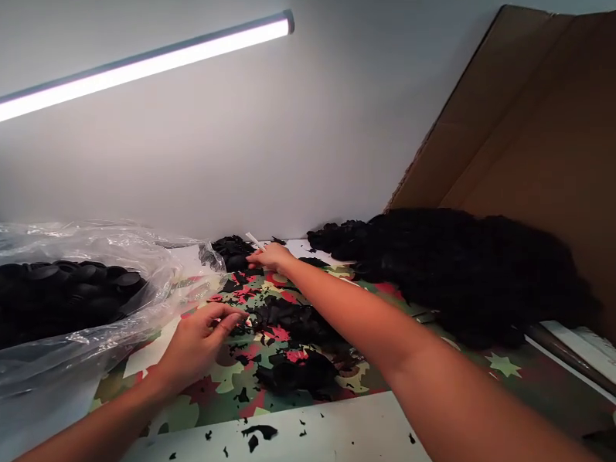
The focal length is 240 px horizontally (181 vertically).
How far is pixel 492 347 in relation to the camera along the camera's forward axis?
0.415 meters

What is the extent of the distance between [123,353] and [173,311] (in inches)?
3.56

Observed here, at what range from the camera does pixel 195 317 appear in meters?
0.268

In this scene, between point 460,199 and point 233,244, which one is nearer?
point 233,244

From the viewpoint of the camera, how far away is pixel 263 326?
0.368 metres

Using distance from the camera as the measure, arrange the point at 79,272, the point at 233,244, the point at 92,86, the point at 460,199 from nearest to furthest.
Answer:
the point at 92,86, the point at 79,272, the point at 233,244, the point at 460,199

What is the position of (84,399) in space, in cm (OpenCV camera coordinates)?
(-25.4, 25.9, 23.1)

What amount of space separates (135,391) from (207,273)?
0.266 meters

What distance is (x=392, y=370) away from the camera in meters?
0.248

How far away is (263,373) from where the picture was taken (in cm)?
28.4

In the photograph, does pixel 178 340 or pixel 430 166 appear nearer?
pixel 178 340

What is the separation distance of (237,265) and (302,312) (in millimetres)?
191

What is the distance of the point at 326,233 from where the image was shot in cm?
57.0

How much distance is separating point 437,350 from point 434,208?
0.510 meters

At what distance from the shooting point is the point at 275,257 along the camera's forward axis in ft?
1.386

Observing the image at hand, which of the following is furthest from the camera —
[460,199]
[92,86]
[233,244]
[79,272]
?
[460,199]

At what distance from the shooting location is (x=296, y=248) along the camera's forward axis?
60.2 cm

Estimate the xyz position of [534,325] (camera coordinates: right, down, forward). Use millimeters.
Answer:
(348, 199, 449)

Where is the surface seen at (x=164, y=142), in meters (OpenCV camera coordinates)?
(-0.352, -0.293, 0.545)

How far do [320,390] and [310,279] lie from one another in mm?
177

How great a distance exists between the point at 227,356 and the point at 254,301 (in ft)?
0.386

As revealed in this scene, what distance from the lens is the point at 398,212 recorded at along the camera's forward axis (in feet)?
2.187
